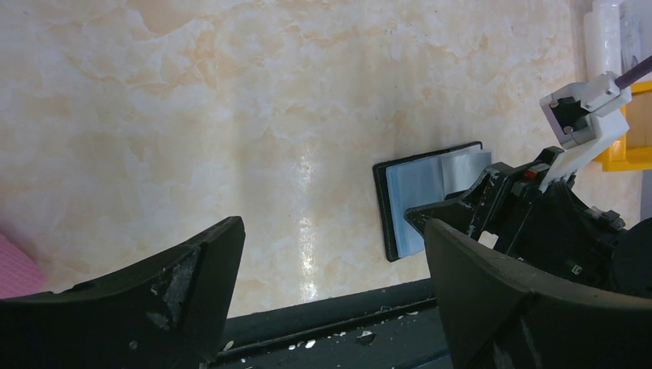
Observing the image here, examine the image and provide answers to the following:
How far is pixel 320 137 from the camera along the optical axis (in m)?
0.31

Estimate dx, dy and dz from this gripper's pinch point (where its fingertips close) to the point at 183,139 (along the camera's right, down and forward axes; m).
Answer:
(-0.115, -0.054, 0.107)

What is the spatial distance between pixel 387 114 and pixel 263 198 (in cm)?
15.3

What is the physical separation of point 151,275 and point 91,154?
0.20 meters

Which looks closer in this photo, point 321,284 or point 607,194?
point 321,284

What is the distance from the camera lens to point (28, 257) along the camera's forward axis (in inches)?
8.03

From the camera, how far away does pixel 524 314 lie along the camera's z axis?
71 mm

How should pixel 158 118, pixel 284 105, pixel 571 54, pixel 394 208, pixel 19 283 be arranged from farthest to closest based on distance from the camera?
pixel 571 54
pixel 394 208
pixel 284 105
pixel 158 118
pixel 19 283

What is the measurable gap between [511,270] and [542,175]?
185mm

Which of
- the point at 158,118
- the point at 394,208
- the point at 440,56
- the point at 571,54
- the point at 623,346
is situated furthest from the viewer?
the point at 571,54

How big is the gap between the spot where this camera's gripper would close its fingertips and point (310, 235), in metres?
0.16

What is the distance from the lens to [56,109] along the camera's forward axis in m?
0.22

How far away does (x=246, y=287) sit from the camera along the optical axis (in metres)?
0.28

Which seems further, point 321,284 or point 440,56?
point 440,56

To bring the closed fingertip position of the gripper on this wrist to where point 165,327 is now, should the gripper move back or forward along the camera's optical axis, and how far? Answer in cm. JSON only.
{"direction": "back", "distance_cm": 6.7}

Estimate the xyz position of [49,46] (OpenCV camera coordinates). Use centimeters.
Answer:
(-18.6, -9.1, 21.7)

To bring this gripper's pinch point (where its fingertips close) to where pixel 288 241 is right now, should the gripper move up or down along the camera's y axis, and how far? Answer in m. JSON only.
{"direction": "down", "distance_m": 0.032}

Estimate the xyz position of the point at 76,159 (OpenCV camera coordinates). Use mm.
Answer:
(-176, -17, 226)

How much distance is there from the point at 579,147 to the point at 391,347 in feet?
0.86

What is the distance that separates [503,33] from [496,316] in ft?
1.42

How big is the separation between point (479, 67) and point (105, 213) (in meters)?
0.41

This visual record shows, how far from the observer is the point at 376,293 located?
0.35 m

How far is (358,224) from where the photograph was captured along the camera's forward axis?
1.090 ft

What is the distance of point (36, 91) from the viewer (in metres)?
0.21

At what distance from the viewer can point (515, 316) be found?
75 millimetres

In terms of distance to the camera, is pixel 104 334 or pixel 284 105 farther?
pixel 284 105

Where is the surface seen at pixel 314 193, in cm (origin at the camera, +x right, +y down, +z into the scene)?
(-1.5, 0.8, 30.9)
